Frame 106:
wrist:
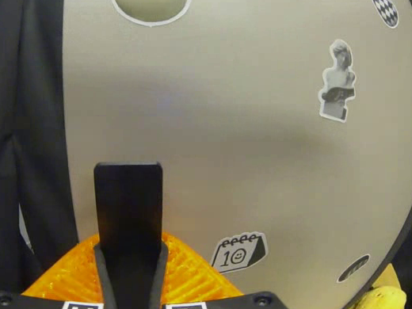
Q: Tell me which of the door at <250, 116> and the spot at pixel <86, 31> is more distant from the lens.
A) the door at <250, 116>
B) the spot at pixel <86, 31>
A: A)
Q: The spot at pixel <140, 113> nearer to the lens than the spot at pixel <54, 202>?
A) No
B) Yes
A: B)
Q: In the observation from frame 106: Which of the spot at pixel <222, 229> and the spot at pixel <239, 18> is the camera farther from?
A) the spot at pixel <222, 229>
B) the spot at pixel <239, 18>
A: A)
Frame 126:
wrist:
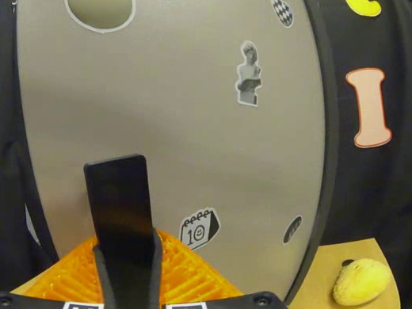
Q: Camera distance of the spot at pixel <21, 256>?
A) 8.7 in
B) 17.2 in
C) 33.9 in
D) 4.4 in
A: C)
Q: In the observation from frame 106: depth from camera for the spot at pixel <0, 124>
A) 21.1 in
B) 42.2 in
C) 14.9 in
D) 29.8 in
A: D)
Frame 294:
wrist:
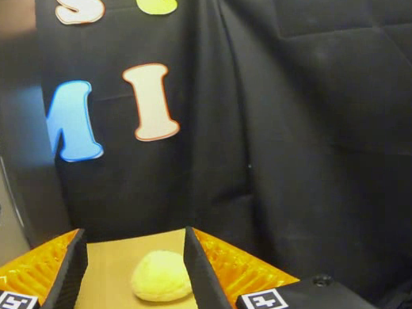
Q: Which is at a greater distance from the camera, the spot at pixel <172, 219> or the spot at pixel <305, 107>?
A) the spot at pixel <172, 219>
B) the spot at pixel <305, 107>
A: A)
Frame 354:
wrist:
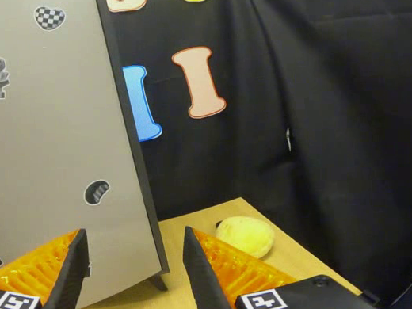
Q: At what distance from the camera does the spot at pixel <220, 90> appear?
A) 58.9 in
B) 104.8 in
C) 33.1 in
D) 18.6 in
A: C)
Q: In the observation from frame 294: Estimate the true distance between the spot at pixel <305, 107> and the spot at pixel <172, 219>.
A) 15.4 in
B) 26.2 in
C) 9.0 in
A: C)
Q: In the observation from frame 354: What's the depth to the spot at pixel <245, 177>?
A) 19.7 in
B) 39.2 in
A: B)
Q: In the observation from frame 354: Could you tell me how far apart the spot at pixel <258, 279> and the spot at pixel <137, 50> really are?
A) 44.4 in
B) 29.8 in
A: B)
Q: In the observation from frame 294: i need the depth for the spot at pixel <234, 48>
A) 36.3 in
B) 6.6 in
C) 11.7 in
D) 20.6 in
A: C)
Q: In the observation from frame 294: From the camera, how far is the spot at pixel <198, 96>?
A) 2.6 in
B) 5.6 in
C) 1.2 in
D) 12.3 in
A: D)
